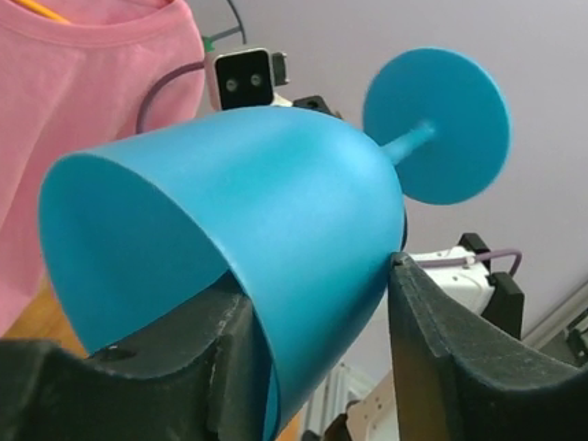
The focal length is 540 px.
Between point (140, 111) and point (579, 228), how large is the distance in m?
0.755

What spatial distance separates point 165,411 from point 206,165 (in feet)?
0.233

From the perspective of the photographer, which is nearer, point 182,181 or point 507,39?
point 182,181

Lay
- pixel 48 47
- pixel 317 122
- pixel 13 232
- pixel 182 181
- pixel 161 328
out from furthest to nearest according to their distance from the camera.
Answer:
pixel 13 232 > pixel 48 47 > pixel 317 122 > pixel 182 181 > pixel 161 328

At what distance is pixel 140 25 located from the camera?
0.463m

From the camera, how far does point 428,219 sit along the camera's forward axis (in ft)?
3.033

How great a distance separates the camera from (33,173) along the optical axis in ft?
1.672

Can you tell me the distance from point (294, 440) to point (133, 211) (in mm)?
780

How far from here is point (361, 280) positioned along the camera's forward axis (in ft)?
0.435

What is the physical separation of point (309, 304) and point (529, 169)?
84.9 centimetres

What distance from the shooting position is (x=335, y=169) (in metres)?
0.136

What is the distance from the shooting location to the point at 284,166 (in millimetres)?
128

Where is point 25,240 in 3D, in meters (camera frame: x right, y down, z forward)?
(-0.262, 0.019, 0.542)

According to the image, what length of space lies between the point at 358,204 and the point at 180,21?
0.398 meters

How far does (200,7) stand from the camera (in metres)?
0.826

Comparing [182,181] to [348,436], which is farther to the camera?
[348,436]

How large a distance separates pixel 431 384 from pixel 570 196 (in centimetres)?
91.6

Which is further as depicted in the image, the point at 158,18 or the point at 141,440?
the point at 158,18

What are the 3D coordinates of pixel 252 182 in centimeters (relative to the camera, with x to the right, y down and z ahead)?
(-0.9, -0.8, 12.0)

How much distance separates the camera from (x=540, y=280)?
945 mm

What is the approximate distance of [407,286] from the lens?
112mm

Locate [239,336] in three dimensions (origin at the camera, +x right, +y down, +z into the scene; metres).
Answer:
(-0.009, 0.019, 0.091)

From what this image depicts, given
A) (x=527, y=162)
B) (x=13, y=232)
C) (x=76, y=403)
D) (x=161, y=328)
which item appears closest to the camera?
(x=76, y=403)
